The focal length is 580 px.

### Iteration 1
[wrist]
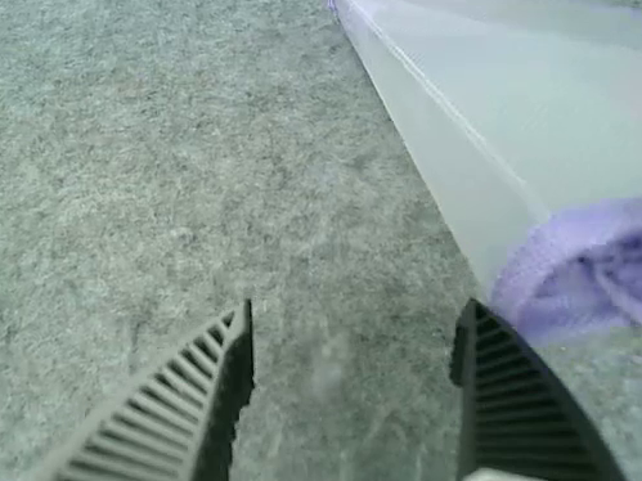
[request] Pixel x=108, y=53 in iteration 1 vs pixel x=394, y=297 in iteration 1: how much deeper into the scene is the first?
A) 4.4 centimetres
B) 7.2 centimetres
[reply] B)

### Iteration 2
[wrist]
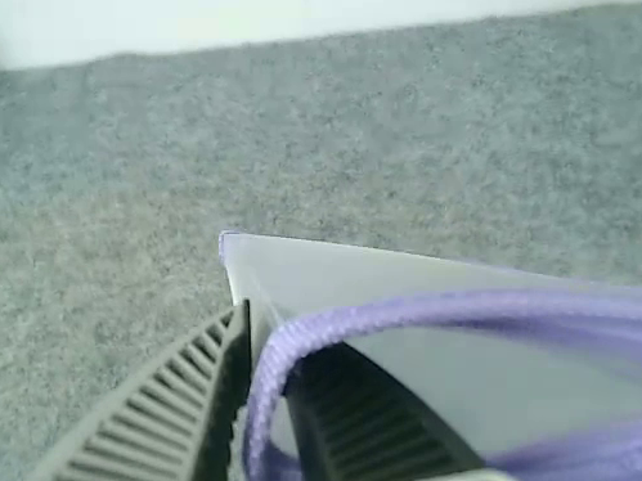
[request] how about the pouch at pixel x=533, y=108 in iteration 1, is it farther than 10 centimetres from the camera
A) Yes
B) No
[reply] A)

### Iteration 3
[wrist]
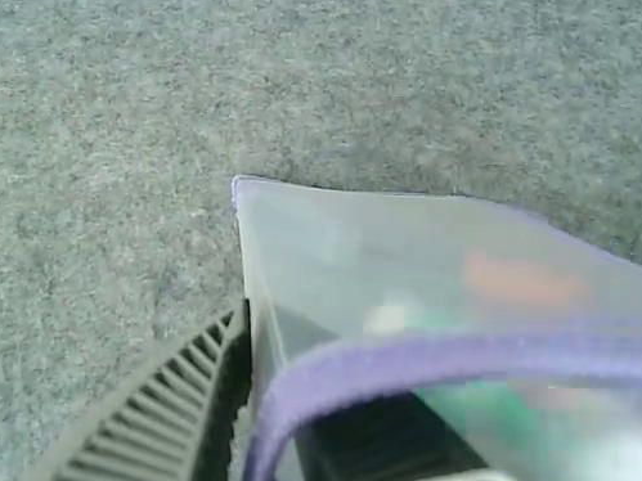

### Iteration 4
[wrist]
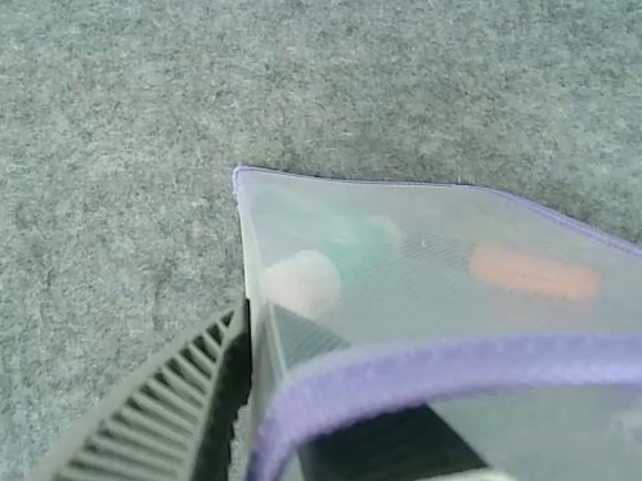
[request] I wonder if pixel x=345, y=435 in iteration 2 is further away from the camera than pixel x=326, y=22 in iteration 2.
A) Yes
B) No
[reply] B)
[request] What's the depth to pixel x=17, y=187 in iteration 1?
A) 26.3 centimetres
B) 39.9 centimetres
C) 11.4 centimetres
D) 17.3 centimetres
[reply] A)
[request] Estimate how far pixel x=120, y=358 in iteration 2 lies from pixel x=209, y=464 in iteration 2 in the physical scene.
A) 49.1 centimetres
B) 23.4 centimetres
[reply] B)
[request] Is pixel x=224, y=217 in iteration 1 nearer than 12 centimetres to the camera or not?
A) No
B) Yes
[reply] A)
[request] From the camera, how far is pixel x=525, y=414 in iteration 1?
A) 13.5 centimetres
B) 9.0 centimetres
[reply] B)
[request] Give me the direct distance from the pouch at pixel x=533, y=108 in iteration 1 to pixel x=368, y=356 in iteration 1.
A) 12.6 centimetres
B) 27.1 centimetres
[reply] A)
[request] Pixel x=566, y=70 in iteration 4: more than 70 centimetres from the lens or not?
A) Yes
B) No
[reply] B)
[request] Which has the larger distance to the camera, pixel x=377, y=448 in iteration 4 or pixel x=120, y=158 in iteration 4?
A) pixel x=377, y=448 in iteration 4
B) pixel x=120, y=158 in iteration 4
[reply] B)
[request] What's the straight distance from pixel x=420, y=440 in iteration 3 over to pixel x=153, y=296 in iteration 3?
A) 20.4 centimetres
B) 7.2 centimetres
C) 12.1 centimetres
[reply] A)
